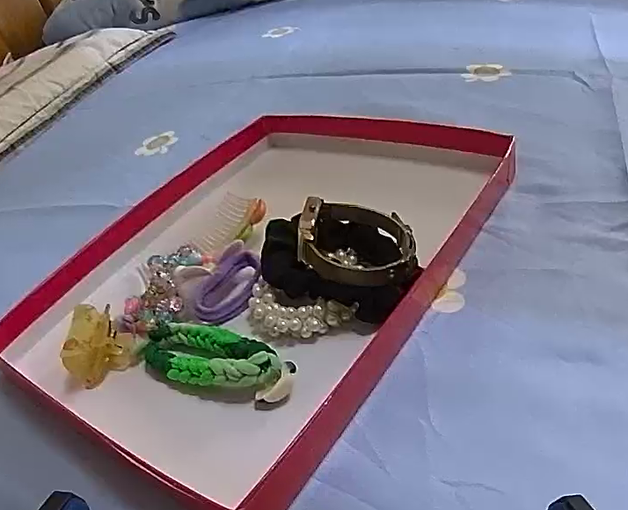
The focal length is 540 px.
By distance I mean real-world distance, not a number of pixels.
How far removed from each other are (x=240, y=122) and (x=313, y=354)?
313 millimetres

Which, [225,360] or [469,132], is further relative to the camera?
[469,132]

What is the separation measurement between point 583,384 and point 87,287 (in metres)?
0.289

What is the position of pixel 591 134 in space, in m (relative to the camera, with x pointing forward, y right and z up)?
(0.358, 0.203, 0.095)

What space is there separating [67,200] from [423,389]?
0.381m

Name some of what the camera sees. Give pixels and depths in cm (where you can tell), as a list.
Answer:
- green braided band [210,360]
- gold buckle [355,248]: 28.4 cm
- purple tie [223,283]
- pearl bracelet [303,314]
- red tray [505,151]: 33.6 cm

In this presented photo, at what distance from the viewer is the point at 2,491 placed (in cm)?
20.9

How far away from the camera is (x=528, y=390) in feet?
0.680

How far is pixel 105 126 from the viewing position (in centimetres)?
60.0

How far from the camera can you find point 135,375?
0.261m

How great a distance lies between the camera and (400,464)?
0.629 feet

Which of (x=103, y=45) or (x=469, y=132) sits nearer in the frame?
(x=469, y=132)

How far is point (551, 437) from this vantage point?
7.35 inches

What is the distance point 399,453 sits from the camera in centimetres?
19.6

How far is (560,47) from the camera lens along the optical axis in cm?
50.6

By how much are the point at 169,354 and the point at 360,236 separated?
11.5cm

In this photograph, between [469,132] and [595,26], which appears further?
[595,26]

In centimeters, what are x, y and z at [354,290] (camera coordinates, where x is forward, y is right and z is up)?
(24.6, 1.9, -1.6)
